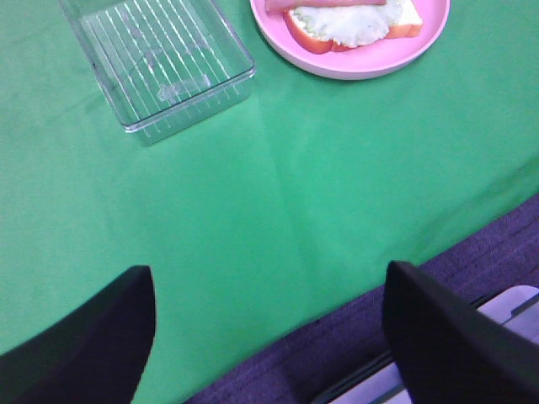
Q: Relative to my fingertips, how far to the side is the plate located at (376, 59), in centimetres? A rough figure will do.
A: 12cm to the right.
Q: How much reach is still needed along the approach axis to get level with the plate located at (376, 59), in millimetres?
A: 350mm.
